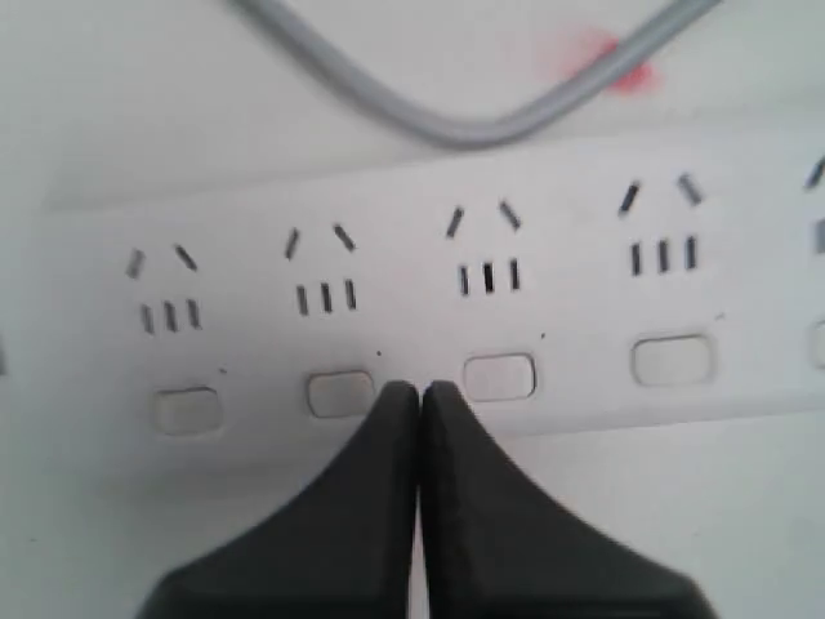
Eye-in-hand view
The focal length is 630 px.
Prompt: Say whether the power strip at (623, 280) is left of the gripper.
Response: no

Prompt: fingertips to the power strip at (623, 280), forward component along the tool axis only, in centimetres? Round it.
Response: 5 centimetres

